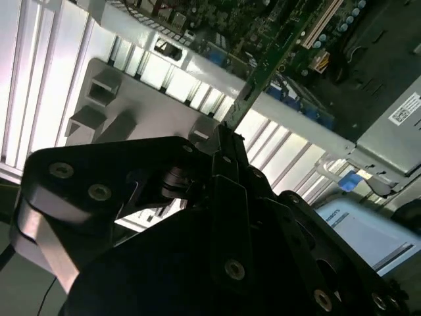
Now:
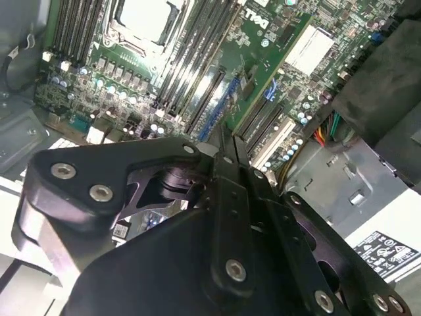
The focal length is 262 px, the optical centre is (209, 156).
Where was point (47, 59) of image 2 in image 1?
out of view
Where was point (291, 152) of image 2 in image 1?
[351, 19]
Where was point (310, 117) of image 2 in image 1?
out of view
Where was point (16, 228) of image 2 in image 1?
on the gripper
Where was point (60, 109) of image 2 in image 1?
out of view
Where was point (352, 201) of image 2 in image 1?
out of view
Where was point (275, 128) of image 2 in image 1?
out of view
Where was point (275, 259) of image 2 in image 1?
on the gripper
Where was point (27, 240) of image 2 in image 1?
on the gripper
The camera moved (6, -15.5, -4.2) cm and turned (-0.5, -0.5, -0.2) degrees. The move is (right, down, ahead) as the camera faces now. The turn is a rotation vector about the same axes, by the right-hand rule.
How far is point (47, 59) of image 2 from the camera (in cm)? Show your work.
Same point in image 1: out of view, so can't triangulate
Depth by eye ≈ 27.7 cm
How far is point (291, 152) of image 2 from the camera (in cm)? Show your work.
Same point in image 1: (351, 19)
Lens distortion: small
Without the rotation = (351, 19) rotated by (0.5, 0.5, 0.2) degrees = (355, 16)
Disparity in y = 16 − 152 = -136 px
Pixels from centre = 16 − 156 = -140 px
Depth = (focal length × move down − pixels from centre × move ahead) / disparity = (262 × (-15.5) − (-140) × (-4.2)) / (-136) = (-4061 − 588) / (-136) = -4649 / (-136) = 34.2 cm
